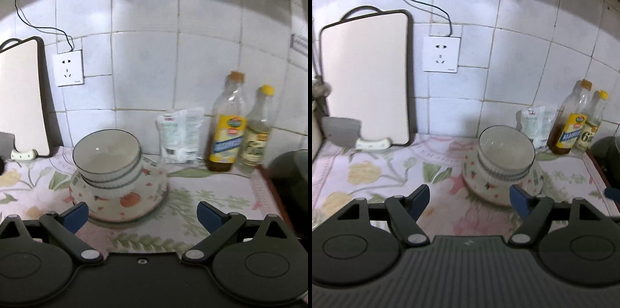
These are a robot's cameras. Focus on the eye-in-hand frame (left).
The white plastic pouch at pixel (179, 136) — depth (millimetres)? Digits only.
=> 417
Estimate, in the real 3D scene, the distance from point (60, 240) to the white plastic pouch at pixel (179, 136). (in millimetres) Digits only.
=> 379
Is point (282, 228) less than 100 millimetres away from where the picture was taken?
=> yep
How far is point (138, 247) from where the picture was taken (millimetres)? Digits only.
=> 293
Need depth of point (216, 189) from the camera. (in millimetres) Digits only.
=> 408
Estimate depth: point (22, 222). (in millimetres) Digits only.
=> 64
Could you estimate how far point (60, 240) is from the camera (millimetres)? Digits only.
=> 59
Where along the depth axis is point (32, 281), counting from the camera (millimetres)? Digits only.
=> 33
